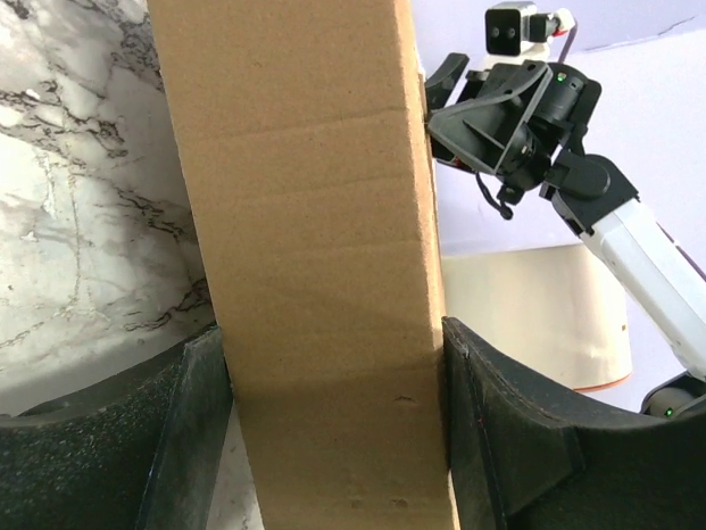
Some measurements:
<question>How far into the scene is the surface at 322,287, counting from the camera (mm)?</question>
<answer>Estimated at 115 mm.</answer>
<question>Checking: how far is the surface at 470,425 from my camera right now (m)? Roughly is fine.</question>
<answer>0.10 m from the camera.</answer>
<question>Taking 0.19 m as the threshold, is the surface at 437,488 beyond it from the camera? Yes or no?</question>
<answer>no</answer>
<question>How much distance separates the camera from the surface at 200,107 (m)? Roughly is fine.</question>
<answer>The surface at 200,107 sits about 0.11 m away.</answer>
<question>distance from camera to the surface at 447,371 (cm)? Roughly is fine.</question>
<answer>Roughly 12 cm from the viewpoint.</answer>
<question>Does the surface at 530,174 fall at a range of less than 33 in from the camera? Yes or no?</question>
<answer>yes</answer>
